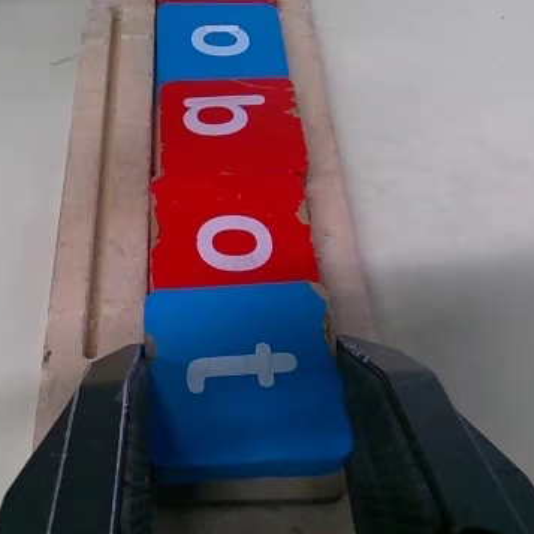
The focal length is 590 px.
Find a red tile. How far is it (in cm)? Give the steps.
Pixel: (231, 228)
Opposite edges: (158, 232), (309, 226)
Span in the image = sqrt((309 - 158)^2 + (232 - 226)^2) = 151 px
Real span: about 2.8 cm
Depth = focal length * real span / span in the image = 590 * 2.8 / 151 = 10.9 cm
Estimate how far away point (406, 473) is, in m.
0.066
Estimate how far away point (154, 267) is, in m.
0.107
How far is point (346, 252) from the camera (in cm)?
12.0
